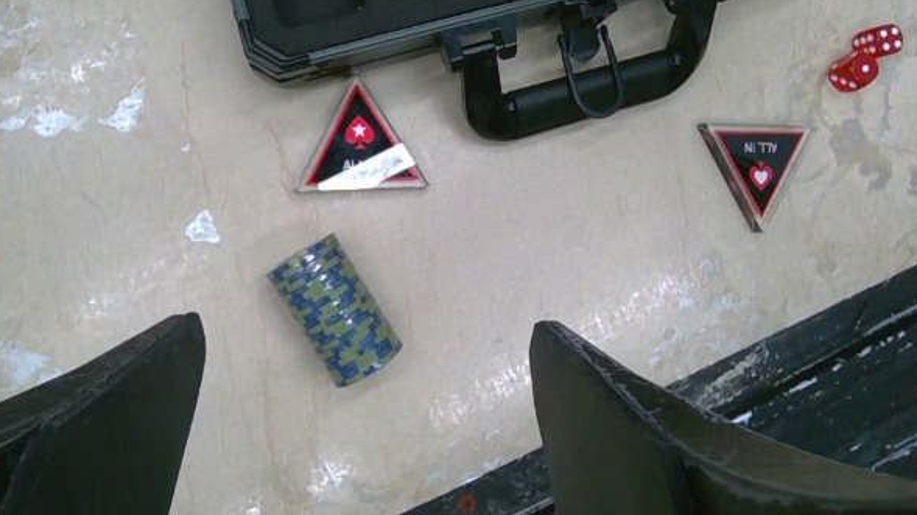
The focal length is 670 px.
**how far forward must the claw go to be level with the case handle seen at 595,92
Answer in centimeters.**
Around 20.2 centimeters to go.

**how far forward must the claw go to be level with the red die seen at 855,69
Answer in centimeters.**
Around 24.1 centimeters to go.

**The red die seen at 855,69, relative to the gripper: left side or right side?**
Right, judging by the image.

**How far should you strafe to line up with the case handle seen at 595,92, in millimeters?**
Maybe 109 millimeters to the right.

